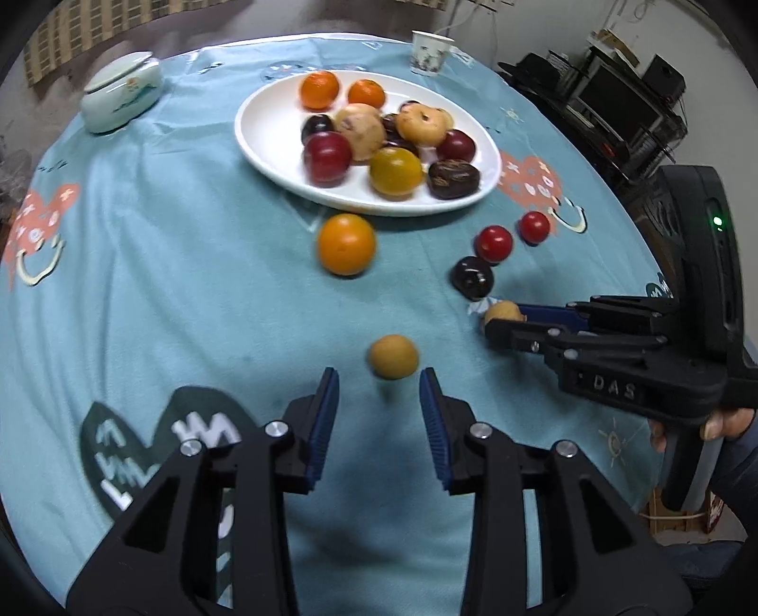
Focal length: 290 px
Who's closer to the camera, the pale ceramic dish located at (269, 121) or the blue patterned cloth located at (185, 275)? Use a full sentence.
Of the pale ceramic dish located at (269, 121) and the blue patterned cloth located at (185, 275), the shallower in depth is the blue patterned cloth.
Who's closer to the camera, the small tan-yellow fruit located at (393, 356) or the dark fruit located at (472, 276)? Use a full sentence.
Of the small tan-yellow fruit located at (393, 356) and the dark fruit located at (472, 276), the shallower in depth is the small tan-yellow fruit.
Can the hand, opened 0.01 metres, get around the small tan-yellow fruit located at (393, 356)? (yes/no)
No
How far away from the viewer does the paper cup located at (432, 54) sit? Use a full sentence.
The camera is separated from the paper cup located at (432, 54) by 35.8 centimetres.
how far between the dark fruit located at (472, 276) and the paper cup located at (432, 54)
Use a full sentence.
Going straight from the dark fruit located at (472, 276) to the paper cup located at (432, 54) covers 43.6 centimetres.
